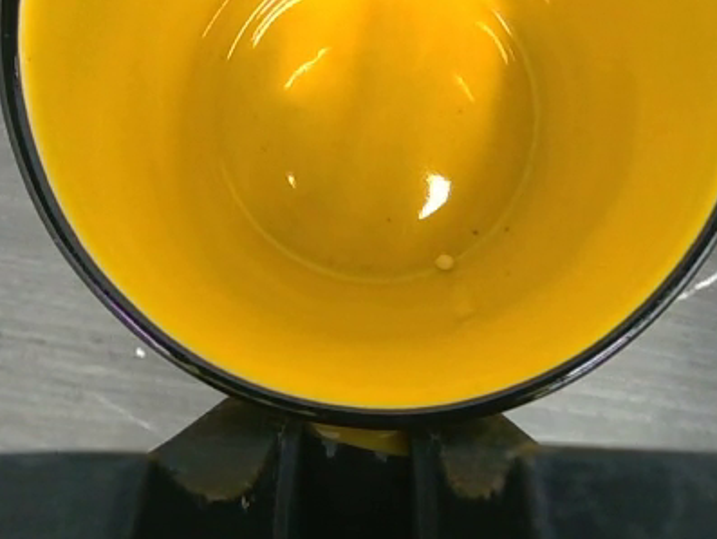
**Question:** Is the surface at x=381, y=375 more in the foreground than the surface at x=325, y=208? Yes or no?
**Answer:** yes

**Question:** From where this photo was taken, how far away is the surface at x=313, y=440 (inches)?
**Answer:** 3.9

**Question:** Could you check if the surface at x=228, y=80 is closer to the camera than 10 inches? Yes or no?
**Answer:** yes

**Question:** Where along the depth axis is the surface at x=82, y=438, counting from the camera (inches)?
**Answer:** 9.0

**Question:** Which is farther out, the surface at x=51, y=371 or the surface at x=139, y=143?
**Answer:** surface at x=51, y=371

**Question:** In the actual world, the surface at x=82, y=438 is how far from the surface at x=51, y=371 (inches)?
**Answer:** 0.9

